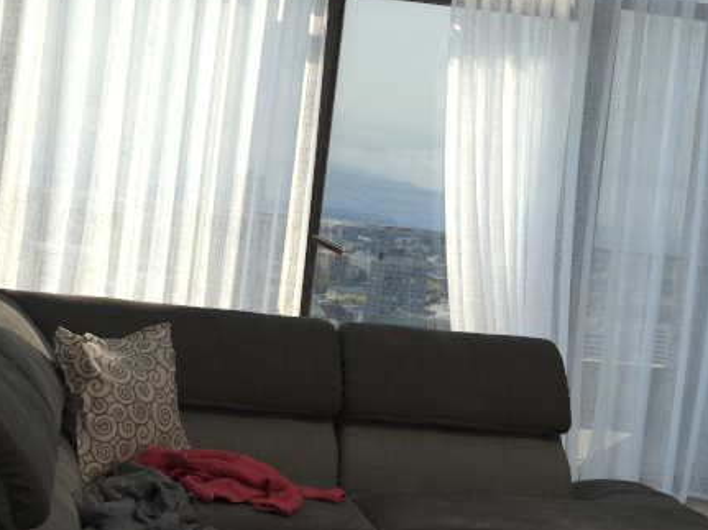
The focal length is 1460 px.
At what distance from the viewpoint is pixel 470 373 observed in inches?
158

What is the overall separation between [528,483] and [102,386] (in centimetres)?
118

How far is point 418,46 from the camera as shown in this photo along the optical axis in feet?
19.6

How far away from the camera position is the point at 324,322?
407cm

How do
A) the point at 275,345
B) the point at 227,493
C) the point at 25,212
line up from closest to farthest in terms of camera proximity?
the point at 227,493 → the point at 275,345 → the point at 25,212

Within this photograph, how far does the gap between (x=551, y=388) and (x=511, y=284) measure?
154 cm

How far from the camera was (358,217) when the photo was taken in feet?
19.8

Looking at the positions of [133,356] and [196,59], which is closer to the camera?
[133,356]

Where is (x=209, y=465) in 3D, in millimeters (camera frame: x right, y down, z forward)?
(-336, 467, 3450)

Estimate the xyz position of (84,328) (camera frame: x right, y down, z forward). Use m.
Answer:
(-0.70, 0.17, 3.86)

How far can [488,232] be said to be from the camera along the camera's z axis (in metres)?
5.52

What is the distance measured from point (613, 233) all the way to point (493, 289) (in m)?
0.58

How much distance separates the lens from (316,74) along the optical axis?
216 inches

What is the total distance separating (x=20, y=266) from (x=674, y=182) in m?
2.59

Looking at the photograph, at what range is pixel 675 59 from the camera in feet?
18.9

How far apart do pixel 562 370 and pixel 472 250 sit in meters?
1.43

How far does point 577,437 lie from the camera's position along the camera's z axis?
5746 millimetres

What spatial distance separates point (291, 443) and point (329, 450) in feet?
0.33

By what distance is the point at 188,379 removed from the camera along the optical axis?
12.6 ft

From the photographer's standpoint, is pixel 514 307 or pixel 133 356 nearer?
pixel 133 356

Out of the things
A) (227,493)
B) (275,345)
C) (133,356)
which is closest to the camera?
(227,493)

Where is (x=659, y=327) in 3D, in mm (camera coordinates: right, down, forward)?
(1237, 252, 5874)

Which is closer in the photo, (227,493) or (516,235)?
(227,493)
